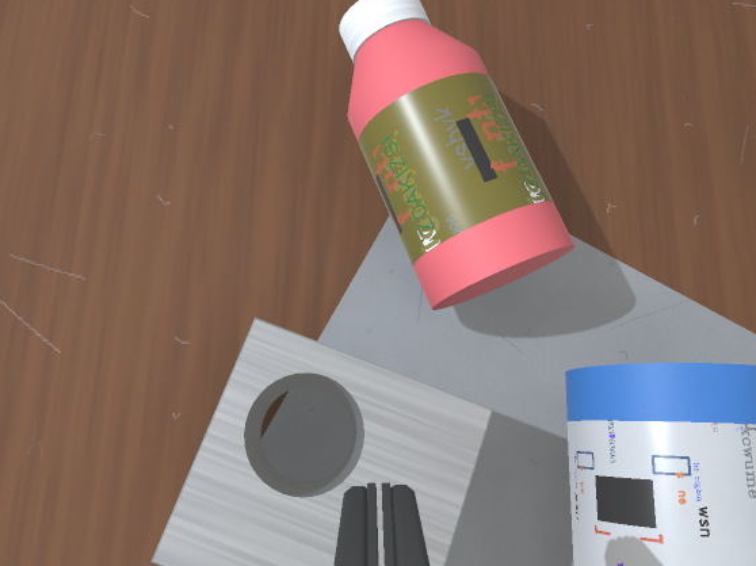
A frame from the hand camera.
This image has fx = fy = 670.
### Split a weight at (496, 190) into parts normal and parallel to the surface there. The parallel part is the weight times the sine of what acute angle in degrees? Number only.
3

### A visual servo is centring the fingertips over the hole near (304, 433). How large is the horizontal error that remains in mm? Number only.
16

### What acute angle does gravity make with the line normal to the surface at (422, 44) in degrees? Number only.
30

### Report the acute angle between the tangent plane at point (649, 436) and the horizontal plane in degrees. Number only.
40

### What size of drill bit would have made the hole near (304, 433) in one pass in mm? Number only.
30

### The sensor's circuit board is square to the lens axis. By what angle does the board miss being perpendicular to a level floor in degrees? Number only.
77

